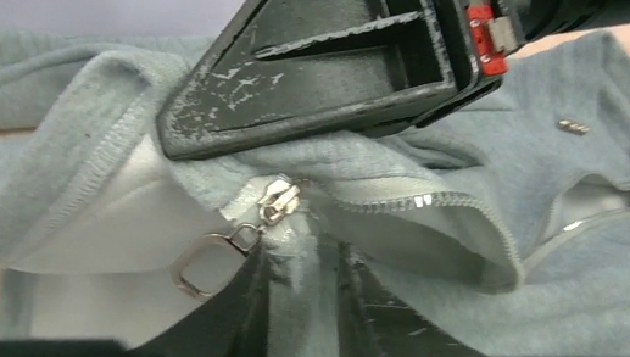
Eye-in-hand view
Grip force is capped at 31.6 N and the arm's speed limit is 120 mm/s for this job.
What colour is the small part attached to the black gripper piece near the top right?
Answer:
The small part is red.
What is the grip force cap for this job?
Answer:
31.6 N
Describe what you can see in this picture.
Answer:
A worn black gripper part reaches over a rumpled, light grey-blue cloth item with an open zipper, a metal slider and a hanging metal pull, while blurry dark fingers show at the bottom edge.
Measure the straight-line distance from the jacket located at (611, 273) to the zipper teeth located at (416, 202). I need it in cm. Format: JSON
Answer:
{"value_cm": 24.9}
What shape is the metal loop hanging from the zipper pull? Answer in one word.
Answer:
Rectangular
